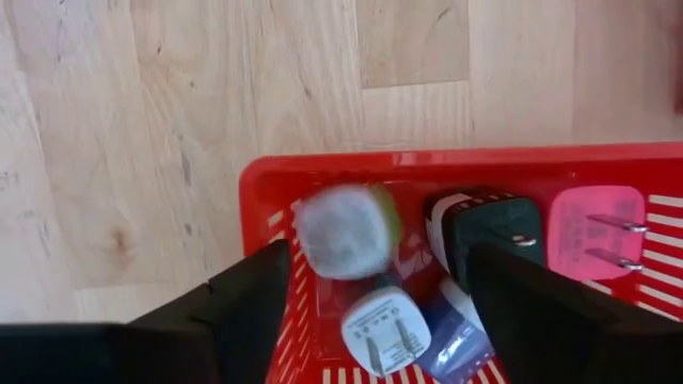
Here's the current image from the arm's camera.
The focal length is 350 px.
lateral move to align with the pink charger (centimetres; use signs: + is right)	8.1
forward fingertip travel left to the pink charger (centimetres)	1.5
